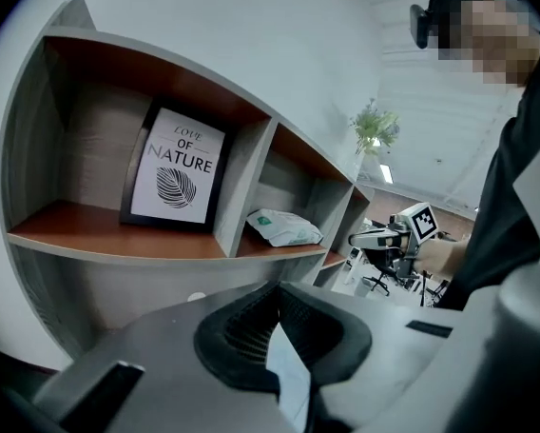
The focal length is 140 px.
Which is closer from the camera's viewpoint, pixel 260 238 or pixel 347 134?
pixel 260 238

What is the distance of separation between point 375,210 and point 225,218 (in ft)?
18.20

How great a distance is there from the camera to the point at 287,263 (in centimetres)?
51.8

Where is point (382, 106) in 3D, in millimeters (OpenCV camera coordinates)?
(1652, -1642, 1444)

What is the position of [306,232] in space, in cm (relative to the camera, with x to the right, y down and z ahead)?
(8.8, 4.0, 33.9)

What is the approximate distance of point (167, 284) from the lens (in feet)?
0.93

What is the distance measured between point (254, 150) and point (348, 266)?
3603mm

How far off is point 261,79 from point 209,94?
0.19m

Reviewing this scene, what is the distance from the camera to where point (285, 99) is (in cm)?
29.4

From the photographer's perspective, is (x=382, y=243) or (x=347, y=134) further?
(x=347, y=134)

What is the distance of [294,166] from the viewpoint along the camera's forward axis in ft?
1.28

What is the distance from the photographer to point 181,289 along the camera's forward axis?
0.31 m

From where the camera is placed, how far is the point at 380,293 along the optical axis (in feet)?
7.35

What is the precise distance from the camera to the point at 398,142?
1995mm

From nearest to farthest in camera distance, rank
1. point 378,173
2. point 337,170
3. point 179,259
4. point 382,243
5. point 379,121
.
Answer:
point 179,259, point 382,243, point 337,170, point 379,121, point 378,173

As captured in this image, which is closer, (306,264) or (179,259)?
(179,259)

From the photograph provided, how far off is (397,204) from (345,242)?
507.7 centimetres

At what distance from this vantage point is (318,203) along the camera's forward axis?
0.45 metres

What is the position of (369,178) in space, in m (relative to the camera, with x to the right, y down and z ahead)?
(3.360, -1.289, 4.157)

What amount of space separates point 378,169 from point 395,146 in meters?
1.47

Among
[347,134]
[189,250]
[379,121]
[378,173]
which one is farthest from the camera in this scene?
[378,173]

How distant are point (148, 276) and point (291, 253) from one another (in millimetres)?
318

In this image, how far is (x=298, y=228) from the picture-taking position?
0.32 m
